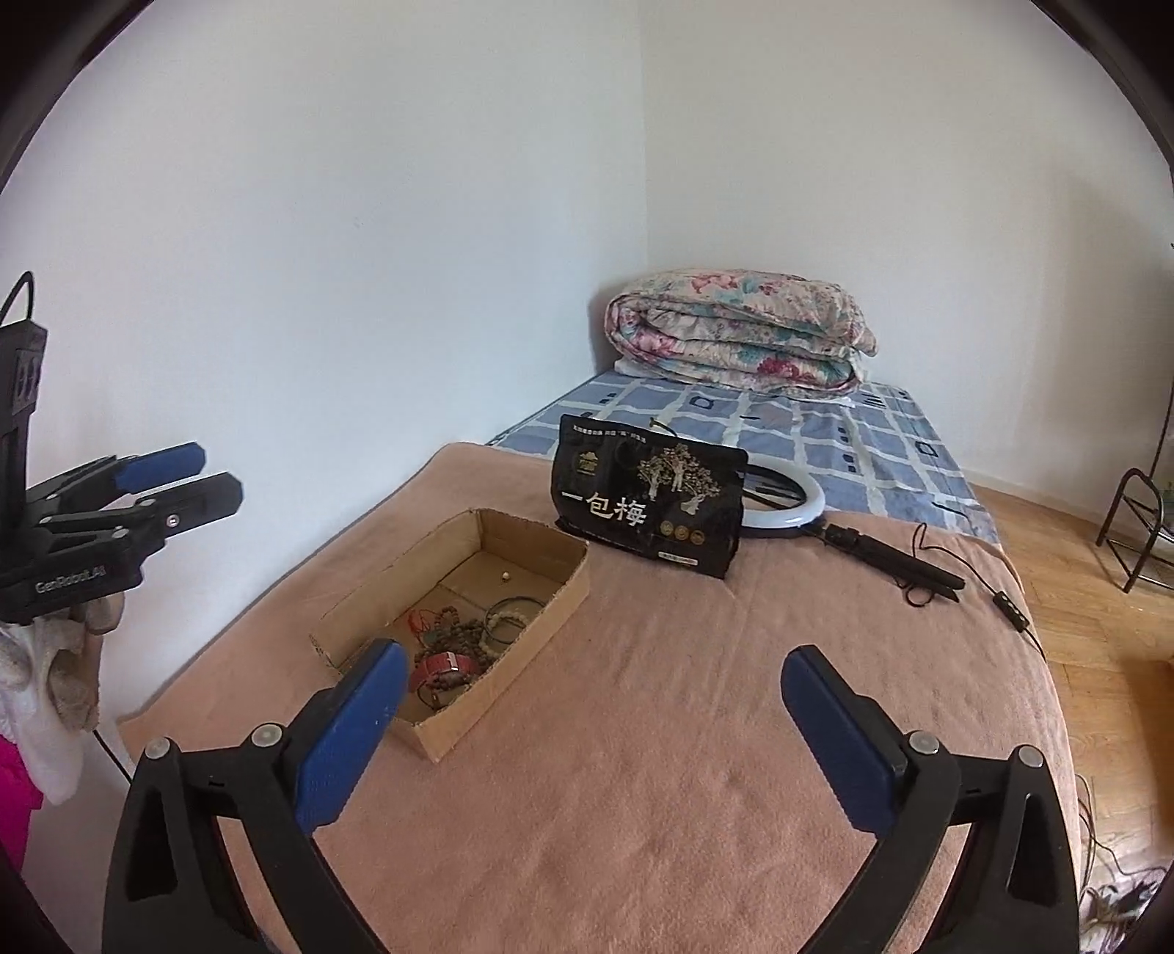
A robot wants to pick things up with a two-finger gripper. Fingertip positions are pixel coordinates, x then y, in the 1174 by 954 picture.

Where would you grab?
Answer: [[494, 650], [536, 690]]

